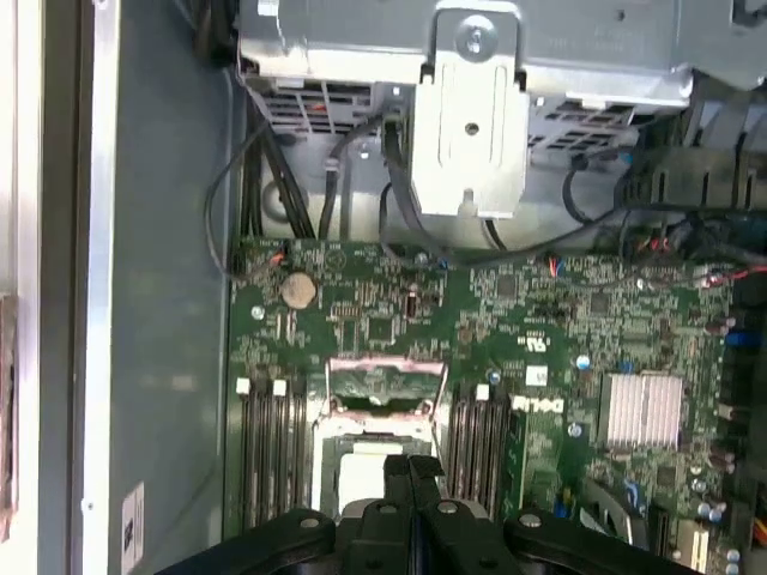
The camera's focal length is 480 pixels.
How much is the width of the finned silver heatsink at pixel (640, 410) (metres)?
Approximately 0.047 m

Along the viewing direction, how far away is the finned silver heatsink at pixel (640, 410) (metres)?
Approximately 0.284 m

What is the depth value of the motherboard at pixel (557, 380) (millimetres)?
Approximately 292 mm

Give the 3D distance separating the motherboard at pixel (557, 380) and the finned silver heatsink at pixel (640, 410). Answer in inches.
Approximately 2.0 in

